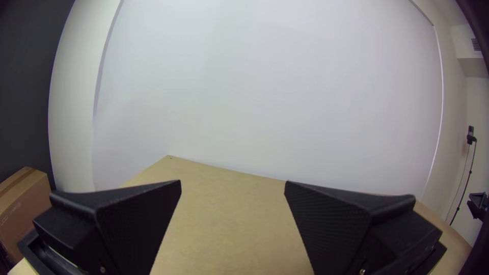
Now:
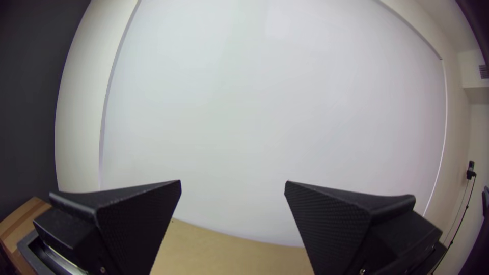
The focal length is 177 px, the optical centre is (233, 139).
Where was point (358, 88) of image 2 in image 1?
[352, 26]
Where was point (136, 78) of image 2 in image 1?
[139, 18]
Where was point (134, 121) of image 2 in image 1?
[134, 56]
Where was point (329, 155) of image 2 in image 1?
[333, 81]
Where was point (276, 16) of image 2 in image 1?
out of view
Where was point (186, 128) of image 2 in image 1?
[189, 53]
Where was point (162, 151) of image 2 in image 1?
[162, 80]
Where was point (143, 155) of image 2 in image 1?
[141, 87]
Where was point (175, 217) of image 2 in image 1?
[173, 155]
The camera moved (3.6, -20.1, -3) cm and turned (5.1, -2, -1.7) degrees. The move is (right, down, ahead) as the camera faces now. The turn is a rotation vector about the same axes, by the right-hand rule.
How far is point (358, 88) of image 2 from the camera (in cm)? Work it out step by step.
Same point in image 1: (352, 26)
Lens distortion: too large to triangulate
Depth by eye ≈ 51.0 cm
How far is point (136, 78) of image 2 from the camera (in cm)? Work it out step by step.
Same point in image 1: (139, 18)
Lens distortion: too large to triangulate
Depth by eye ≈ 57.8 cm
